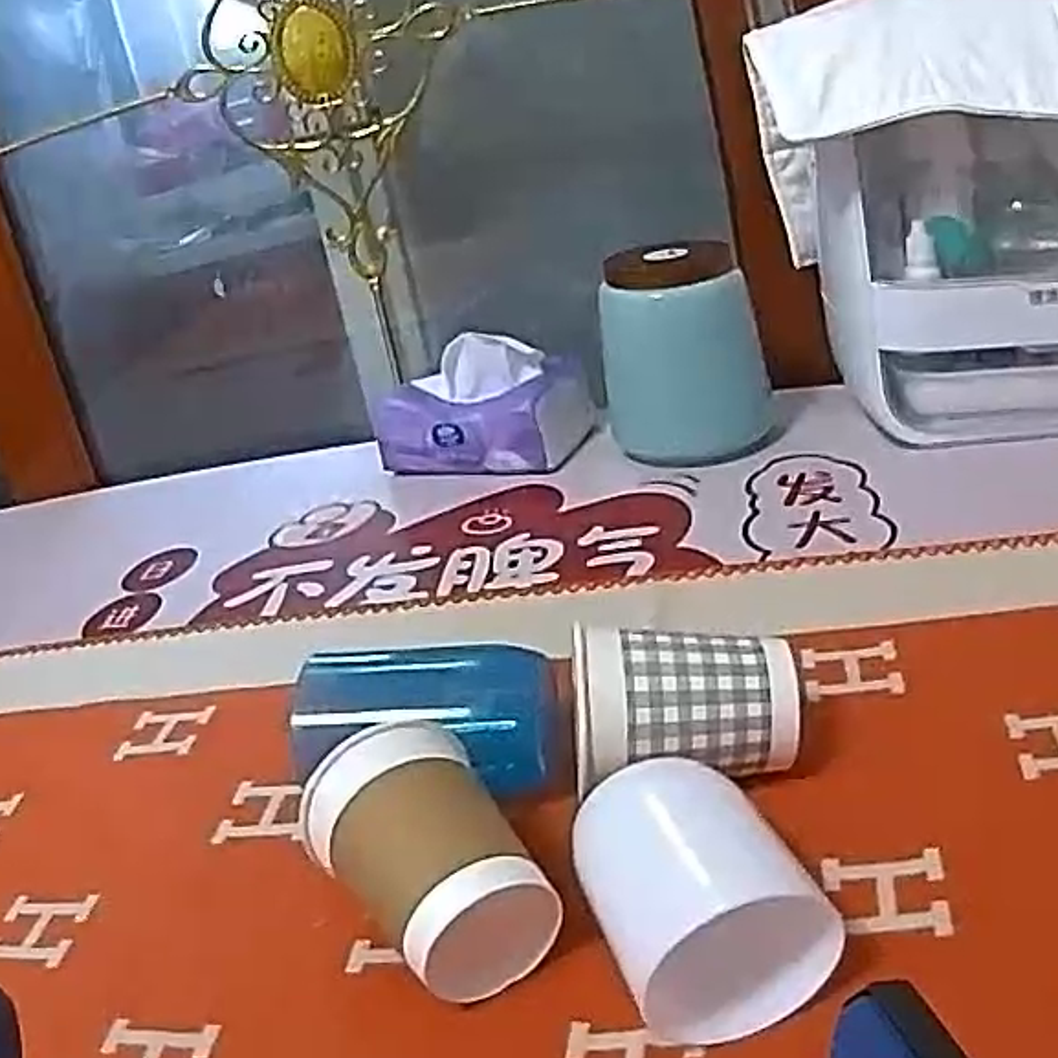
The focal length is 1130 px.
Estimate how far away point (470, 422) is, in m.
0.82
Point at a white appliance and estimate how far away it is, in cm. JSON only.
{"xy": [992, 156], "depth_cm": 62.3}
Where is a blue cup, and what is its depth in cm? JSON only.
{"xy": [492, 694], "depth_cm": 47.4}
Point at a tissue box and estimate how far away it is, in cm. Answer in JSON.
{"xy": [534, 420], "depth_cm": 80.4}
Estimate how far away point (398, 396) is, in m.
0.86
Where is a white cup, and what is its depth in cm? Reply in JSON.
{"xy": [717, 926], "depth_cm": 33.4}
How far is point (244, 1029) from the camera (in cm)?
41.7
